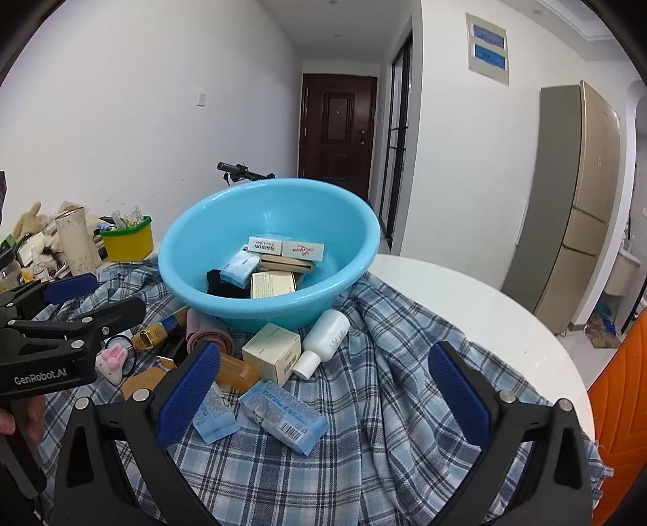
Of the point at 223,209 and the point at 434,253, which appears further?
the point at 434,253

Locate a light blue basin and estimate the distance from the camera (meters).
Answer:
(194, 247), 0.353 meters

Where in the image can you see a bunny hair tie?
(113, 362)

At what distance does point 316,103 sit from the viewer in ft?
11.075

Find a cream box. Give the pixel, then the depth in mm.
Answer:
[272, 352], 236 mm

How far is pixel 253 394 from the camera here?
21.7 centimetres

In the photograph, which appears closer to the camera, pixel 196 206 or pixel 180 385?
pixel 180 385

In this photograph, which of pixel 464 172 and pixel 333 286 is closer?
pixel 333 286

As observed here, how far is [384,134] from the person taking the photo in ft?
9.464

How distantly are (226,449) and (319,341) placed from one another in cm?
15.7

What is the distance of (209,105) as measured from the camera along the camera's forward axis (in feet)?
3.725

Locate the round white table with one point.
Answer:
(465, 291)

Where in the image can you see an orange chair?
(618, 404)

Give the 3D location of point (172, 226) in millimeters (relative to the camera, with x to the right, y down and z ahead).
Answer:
(-225, -66, 322)

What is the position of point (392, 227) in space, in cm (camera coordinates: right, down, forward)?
(76.3, -46.9, 259.5)

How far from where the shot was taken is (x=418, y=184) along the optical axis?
140.1 centimetres

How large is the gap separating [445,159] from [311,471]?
161.2 centimetres

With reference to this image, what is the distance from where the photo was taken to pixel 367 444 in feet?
0.617

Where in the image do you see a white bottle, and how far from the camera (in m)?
(324,339), 0.273 m

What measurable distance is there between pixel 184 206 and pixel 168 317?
113.3cm

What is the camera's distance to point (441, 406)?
22.6 centimetres

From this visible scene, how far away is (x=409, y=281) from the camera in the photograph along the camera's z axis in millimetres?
476

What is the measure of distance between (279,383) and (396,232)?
1708 millimetres
